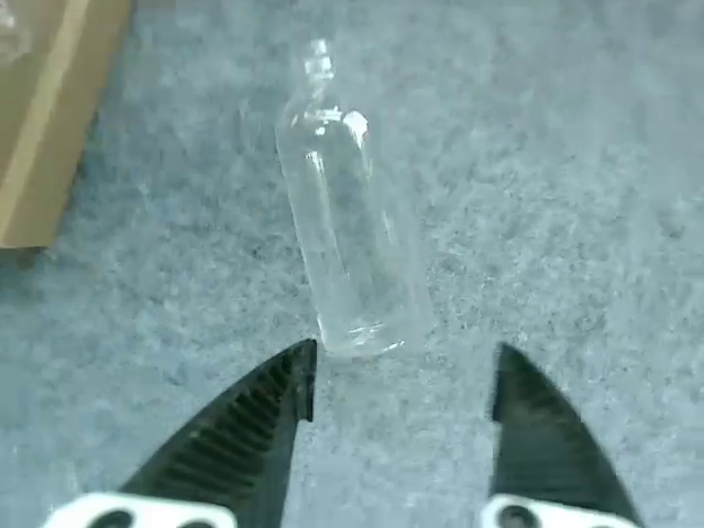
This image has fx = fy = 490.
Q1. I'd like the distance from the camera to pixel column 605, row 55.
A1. 22.7 centimetres

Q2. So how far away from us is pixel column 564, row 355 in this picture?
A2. 22.6 centimetres

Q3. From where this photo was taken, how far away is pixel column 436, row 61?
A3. 21.0 centimetres

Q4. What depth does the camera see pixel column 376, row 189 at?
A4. 20.5 centimetres

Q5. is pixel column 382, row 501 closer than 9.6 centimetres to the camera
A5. no

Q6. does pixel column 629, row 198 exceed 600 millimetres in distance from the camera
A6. no

